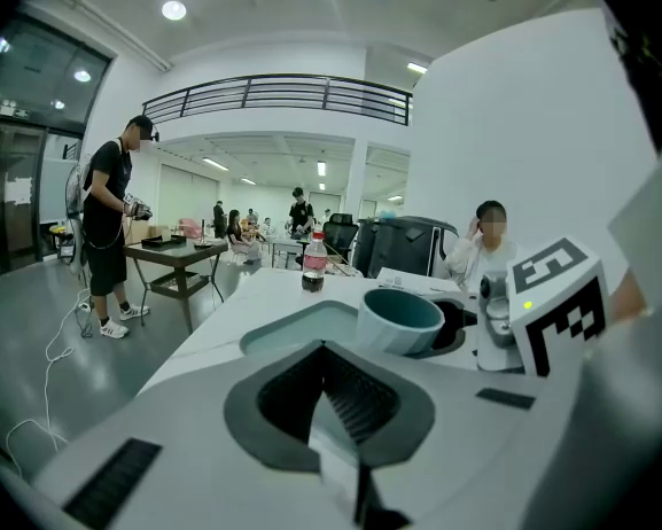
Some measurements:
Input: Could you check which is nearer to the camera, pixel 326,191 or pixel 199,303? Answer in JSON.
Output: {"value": "pixel 199,303"}
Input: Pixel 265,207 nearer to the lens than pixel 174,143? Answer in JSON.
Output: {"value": false}
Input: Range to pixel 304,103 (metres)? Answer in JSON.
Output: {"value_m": 2.31}
